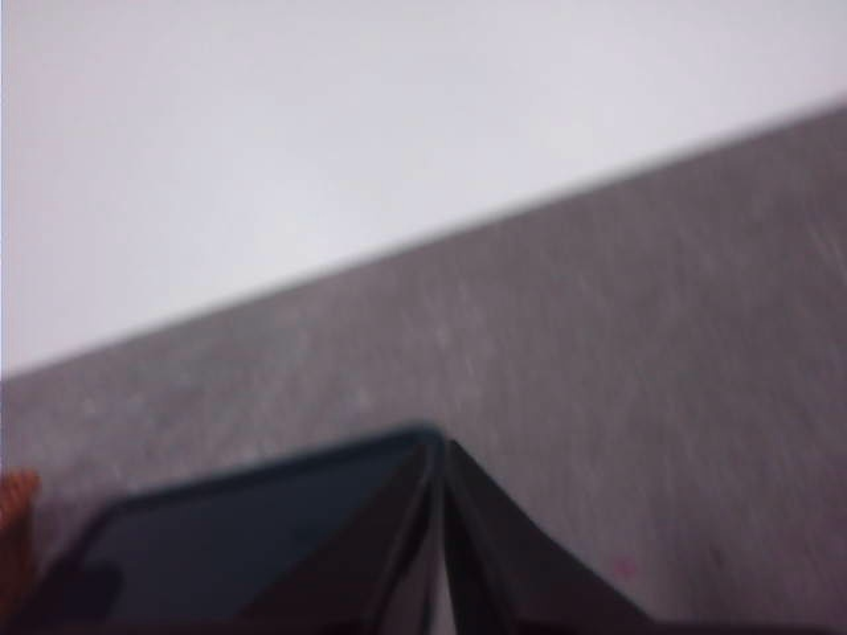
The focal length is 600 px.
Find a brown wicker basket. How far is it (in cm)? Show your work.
Location: (19, 486)
Opposite edges: (19, 471), (19, 602)
Size in the image = 602 - 471 = 131 px
Physical size ≈ 8.2 cm
Distance from the camera = focal length · physical size / size in the image = 600 · 8.2 / 131 = 37.6 cm
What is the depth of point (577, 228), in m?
0.62
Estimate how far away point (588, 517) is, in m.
0.29
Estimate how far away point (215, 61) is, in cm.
68.2
